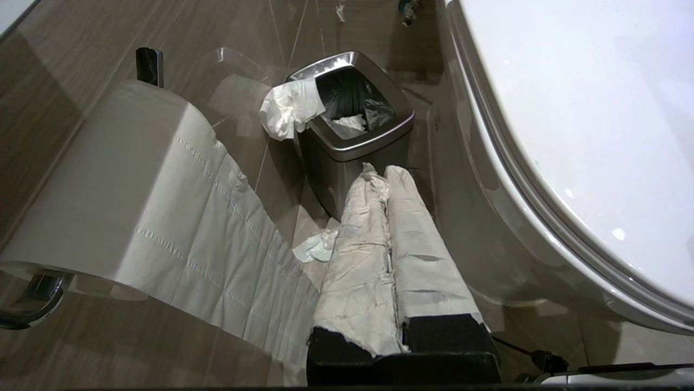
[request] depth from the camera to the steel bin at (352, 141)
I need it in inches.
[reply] 22.9 in
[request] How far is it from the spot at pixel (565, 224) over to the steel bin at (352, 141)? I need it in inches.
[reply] 13.4 in
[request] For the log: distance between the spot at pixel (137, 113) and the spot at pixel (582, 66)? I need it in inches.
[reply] 18.4 in
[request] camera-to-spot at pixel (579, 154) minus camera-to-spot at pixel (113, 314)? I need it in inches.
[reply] 3.4 in
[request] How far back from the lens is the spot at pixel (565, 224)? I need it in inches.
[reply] 13.1 in
